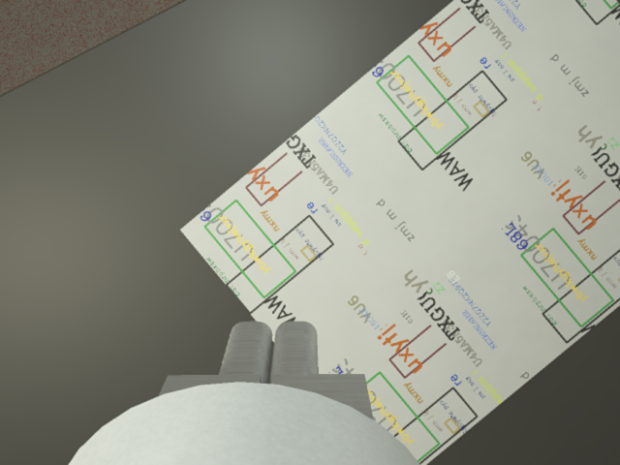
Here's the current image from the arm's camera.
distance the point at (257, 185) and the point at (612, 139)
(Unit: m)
0.221 metres
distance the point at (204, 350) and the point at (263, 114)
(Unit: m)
0.151 metres
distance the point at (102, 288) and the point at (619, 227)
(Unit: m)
0.323 metres
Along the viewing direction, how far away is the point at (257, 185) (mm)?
325 millimetres
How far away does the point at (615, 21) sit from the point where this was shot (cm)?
32.2 centimetres
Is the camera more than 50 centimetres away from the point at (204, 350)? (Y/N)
N
